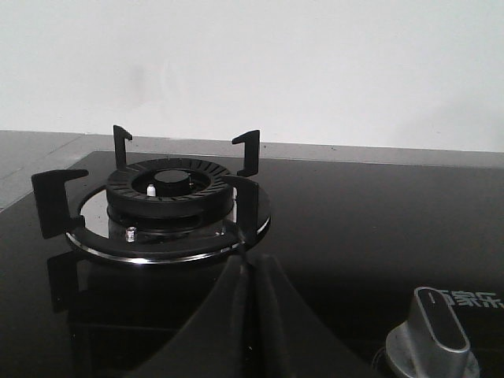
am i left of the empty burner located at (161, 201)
Nope
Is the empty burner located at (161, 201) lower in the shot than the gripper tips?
Nope
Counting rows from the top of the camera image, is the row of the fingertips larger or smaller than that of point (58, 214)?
Larger
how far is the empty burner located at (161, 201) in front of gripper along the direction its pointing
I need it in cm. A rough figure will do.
17 centimeters
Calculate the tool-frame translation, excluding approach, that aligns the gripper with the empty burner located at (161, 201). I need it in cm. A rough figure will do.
Left 7 centimeters and down 5 centimeters
